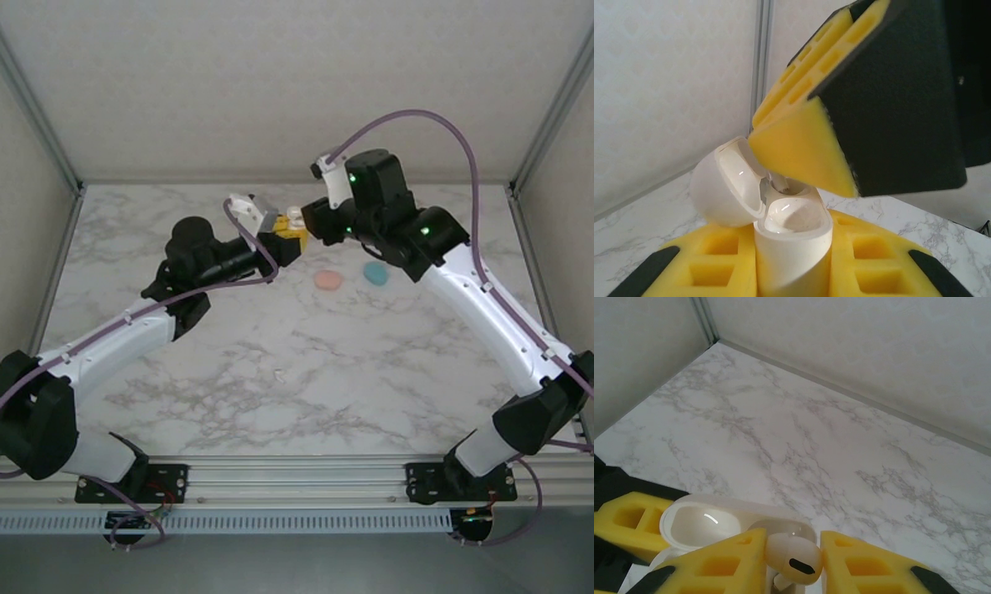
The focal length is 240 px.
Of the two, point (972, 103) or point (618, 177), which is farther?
point (618, 177)

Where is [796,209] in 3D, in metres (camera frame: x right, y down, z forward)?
(0.002, 0.019, 0.075)

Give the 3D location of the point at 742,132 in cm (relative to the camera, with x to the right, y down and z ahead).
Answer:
(-16.7, -5.5, 82.8)

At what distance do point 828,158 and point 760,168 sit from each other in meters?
0.031

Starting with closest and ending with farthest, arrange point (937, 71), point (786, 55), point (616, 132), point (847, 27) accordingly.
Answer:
point (937, 71), point (847, 27), point (616, 132), point (786, 55)

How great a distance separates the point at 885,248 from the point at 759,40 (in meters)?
0.743

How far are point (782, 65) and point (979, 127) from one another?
2.356 ft

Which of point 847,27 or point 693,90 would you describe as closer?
point 847,27

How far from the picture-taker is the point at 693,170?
2.046 feet

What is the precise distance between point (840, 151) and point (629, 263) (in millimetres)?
466

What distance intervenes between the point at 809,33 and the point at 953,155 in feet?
2.218

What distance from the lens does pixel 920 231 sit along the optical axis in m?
0.545

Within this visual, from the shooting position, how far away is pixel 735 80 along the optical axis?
69.9 centimetres

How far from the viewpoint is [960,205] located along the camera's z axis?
630mm

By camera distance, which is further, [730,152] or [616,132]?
[616,132]

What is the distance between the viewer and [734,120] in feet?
2.508

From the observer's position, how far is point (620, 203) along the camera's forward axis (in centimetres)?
49.5

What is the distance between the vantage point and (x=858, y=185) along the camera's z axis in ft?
0.227

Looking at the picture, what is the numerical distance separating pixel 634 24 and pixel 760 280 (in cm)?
50.1

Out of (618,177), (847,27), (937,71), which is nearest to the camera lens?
(937,71)

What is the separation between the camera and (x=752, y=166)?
0.272ft

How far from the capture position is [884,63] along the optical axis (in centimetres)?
5.2

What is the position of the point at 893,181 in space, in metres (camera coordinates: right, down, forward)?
(0.029, 0.009, 0.068)
